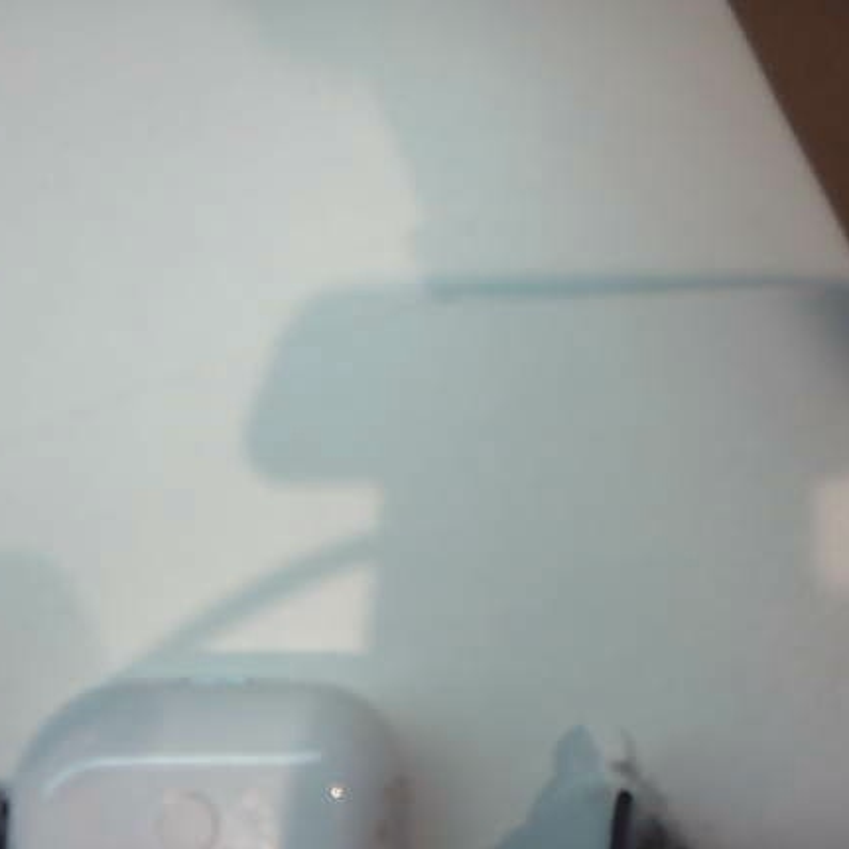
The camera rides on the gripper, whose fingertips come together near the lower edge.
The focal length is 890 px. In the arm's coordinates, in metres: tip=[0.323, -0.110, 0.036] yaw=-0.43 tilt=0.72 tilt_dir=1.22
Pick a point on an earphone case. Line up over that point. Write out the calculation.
Earphone case: pixel (207, 820)
Where the gripper would land: (313, 833)
Offset right in the image ≈ -0.008 m
Offset up in the image ≈ 0.003 m
Image right, in the arm's axes = (cos(yaw), sin(yaw)) = (cos(-0.43), sin(-0.43)) = (0.909, -0.417)
Image up, in the arm's axes = (-sin(yaw), cos(yaw)) = (0.417, 0.909)
Move = offset right × image right + offset up × image up = -0.008 × (0.909, -0.417) + 0.003 × (0.417, 0.909) = (-0.006, 0.006) m
Target = tip + move = (0.323, -0.110) + (-0.006, 0.006) = (0.317, -0.104) m
Distance to move = √((-0.006)² + 0.006²) = 0.008 m
Lined up already (within 0.02 m)? 0.008 < 0.02, so yes
